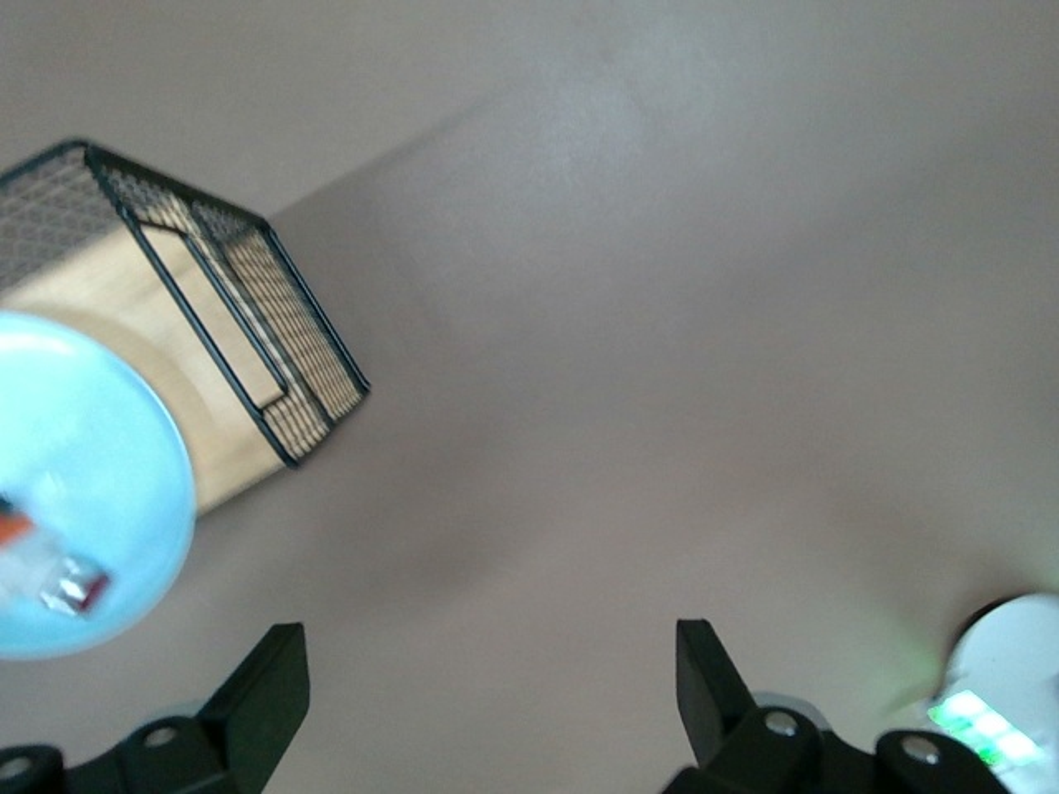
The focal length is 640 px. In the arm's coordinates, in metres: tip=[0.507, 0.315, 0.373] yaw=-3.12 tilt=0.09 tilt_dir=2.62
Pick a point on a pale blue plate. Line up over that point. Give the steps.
Pale blue plate: at (93, 454)
Spot straight below the gripper: (480, 398)
Offset right in the picture: about -0.215 m
Offset up in the picture: about 0.001 m
Picture right, in the arm's axes = (cos(yaw), sin(yaw)) = (cos(-3.12), sin(-3.12)) = (-1.000, -0.022)
Picture up, in the arm's axes = (-sin(yaw), cos(yaw)) = (0.022, -1.000)
Move = offset right * picture right + offset up * picture up = -0.215 * (-1.000, -0.022) + 0.001 * (0.022, -1.000) = (0.215, 0.004) m
New position = tip + move = (0.507, 0.315) + (0.215, 0.004) = (0.722, 0.319) m
Length of the move = sqrt(0.215^2 + 0.004^2) = 0.215 m
Already lined up (within 0.02 m)? 0.215 >= 0.02, so no
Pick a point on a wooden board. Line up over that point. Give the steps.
Wooden board: at (105, 290)
Spot straight below the gripper: (480, 398)
Offset right in the picture: about -0.200 m
Offset up in the picture: about 0.090 m
Picture right, in the arm's axes = (cos(yaw), sin(yaw)) = (cos(-3.12), sin(-3.12)) = (-1.000, -0.022)
Picture up, in the arm's axes = (-sin(yaw), cos(yaw)) = (0.022, -1.000)
Move = offset right * picture right + offset up * picture up = -0.200 * (-1.000, -0.022) + 0.090 * (0.022, -1.000) = (0.202, -0.086) m
New position = tip + move = (0.507, 0.315) + (0.202, -0.086) = (0.709, 0.229) m
Length of the move = sqrt(0.202^2 + (-0.086)^2) = 0.220 m
Already lined up (within 0.02 m)? 0.220 >= 0.02, so no
